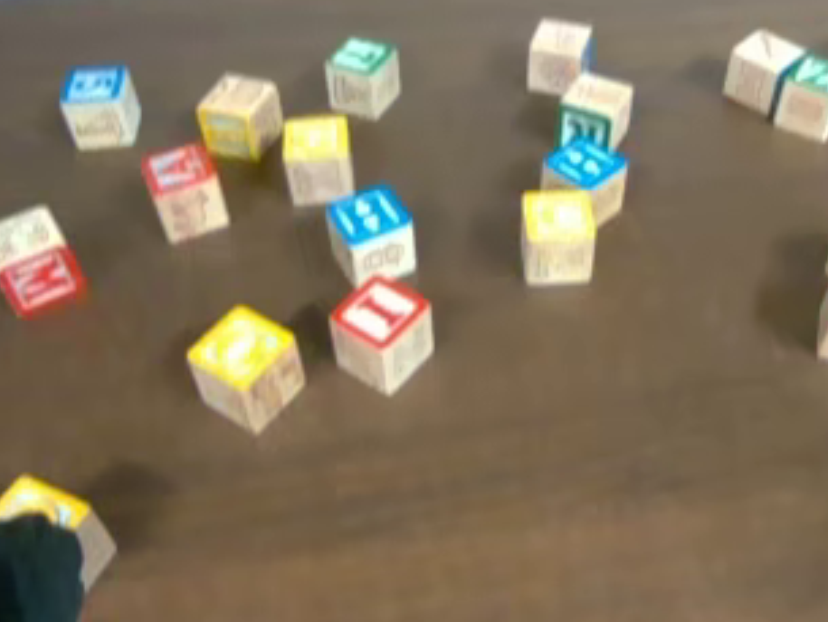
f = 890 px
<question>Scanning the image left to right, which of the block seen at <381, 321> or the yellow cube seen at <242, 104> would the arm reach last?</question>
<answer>The block.</answer>
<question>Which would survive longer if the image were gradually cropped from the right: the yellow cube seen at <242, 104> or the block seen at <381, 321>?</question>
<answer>The yellow cube.</answer>
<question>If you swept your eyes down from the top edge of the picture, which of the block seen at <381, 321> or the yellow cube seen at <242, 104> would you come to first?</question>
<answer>The yellow cube.</answer>
